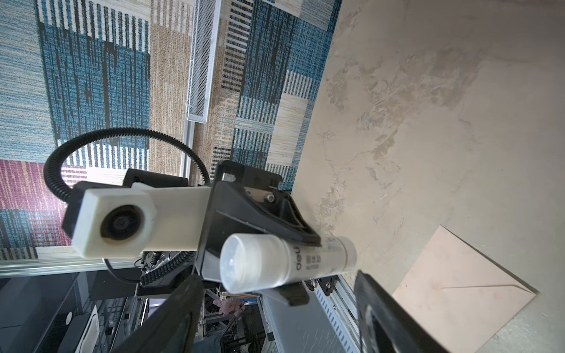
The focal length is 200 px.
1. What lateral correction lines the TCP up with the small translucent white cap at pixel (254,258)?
1.1 centimeters left.
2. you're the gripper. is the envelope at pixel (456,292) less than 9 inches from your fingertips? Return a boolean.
False
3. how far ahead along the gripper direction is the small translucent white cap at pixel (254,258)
Approx. 0.6 centimeters.
